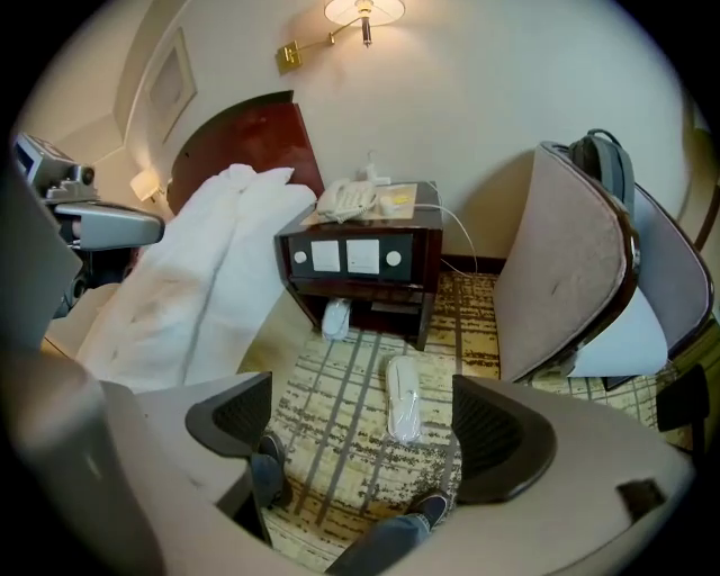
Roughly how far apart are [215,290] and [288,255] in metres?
0.250

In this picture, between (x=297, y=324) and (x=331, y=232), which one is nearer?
(x=331, y=232)

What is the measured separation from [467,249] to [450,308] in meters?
0.345

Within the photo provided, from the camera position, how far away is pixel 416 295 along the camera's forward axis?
0.447 meters

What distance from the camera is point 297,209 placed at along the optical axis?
0.664m

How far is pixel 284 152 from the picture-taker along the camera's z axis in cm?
66.3

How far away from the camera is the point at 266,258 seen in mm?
535

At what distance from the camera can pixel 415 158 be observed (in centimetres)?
57.8

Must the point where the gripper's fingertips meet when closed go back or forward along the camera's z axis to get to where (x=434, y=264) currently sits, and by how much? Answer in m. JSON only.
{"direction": "forward", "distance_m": 0.276}

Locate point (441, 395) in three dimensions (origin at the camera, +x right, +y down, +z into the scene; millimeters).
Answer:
(301, 380, 538)

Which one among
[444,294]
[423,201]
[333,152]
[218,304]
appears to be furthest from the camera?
[444,294]

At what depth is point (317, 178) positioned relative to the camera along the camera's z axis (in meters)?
0.746

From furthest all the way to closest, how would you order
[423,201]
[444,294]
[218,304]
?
[444,294] > [423,201] > [218,304]

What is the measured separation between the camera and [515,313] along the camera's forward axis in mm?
483

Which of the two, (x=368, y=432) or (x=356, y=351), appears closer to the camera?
(x=368, y=432)

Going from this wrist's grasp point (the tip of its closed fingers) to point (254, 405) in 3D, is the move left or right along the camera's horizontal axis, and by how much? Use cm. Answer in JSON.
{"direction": "left", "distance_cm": 4.2}

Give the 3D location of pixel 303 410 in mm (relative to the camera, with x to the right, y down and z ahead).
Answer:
(-232, 481, 597)

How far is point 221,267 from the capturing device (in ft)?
1.271

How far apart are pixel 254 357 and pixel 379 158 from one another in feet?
3.039

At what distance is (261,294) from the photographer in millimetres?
534

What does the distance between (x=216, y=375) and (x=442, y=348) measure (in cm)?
80.5

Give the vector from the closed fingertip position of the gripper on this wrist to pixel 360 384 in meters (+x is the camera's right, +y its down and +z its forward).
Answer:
(0.009, 0.315, 0.528)

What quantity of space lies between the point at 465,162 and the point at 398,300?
0.633 meters

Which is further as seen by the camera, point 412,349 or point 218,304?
point 412,349

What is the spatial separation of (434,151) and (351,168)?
0.370 meters

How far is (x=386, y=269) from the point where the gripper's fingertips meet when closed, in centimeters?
35.9

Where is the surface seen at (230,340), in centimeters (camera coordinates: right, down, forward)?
(-39.0, 14.4, 42.9)
